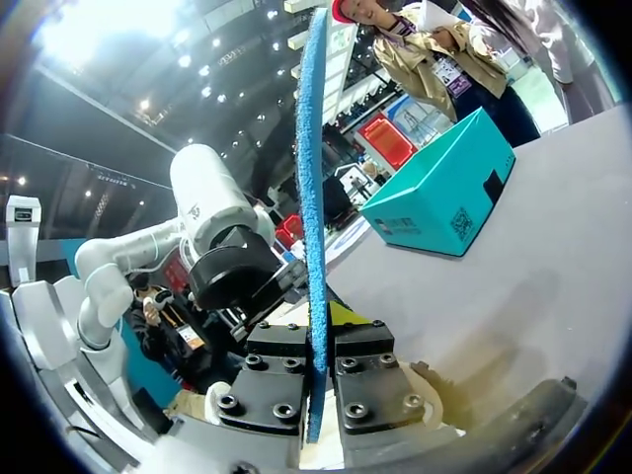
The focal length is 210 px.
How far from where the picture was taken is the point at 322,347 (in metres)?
0.08

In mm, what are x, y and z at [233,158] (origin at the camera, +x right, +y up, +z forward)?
(-3225, 2558, 7009)

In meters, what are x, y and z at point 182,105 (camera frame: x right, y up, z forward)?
(-3.801, 3.361, 4.087)

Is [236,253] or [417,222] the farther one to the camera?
[417,222]

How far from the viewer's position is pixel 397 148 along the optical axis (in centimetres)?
707.3

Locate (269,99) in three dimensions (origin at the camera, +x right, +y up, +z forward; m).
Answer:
(-1.757, 4.381, 6.048)

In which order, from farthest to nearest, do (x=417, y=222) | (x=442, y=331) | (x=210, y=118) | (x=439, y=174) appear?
(x=210, y=118), (x=417, y=222), (x=439, y=174), (x=442, y=331)

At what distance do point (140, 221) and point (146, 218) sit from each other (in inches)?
10.36

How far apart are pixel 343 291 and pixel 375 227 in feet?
0.70

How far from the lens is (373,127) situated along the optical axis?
7100mm

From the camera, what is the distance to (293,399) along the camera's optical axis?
48 millimetres

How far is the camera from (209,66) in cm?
369.8

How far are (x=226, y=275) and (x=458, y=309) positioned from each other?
26.6 cm

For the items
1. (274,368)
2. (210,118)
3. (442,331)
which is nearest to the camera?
(274,368)

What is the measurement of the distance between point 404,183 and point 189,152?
62.0 cm

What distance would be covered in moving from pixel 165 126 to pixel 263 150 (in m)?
3.67

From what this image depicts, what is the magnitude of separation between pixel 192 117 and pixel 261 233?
6.48 m

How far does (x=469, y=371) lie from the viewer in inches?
4.93

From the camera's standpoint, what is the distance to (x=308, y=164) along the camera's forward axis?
68 millimetres

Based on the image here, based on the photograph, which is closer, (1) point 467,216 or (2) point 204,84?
(1) point 467,216

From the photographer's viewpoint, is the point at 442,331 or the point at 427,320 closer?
the point at 442,331

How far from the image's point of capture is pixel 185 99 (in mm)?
4022

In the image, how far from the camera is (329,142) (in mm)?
7483
